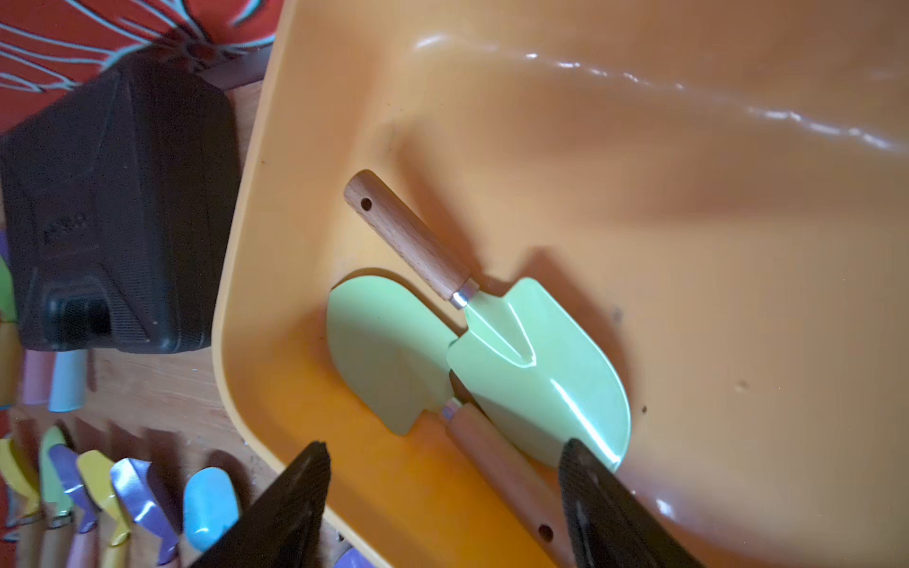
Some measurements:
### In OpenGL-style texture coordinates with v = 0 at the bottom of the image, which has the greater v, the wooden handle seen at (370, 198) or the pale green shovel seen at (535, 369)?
The wooden handle

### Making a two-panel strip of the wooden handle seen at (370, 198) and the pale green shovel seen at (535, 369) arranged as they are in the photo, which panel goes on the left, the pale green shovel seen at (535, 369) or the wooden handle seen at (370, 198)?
The wooden handle

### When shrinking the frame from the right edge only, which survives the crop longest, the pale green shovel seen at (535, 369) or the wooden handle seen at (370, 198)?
The wooden handle

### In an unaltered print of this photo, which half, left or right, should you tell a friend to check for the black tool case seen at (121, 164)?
Left

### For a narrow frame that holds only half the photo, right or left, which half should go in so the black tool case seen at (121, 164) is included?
Left

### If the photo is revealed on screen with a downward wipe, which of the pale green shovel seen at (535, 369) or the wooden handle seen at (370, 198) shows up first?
The wooden handle

